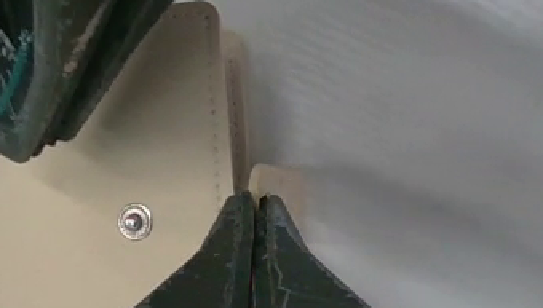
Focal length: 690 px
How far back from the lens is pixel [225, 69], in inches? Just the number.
6.4
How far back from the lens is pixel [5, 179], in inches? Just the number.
7.0
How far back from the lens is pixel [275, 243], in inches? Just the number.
4.4
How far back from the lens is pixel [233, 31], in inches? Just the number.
7.7
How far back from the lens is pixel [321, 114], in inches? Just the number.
7.6
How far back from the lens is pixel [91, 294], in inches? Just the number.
6.7
